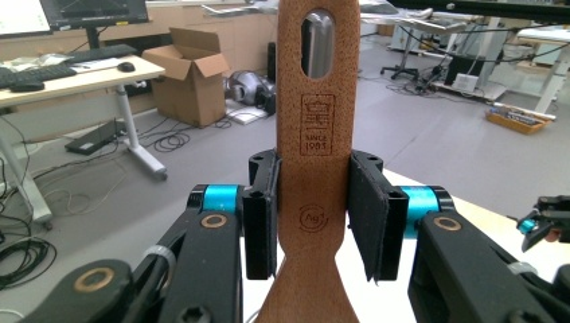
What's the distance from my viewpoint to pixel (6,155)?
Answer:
141.4 cm
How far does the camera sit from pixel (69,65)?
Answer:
137.1 cm
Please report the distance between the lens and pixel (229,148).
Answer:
206.5 cm
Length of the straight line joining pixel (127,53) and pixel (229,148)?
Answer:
83.8 cm
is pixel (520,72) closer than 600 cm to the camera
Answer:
Yes
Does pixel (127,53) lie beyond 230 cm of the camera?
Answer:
No
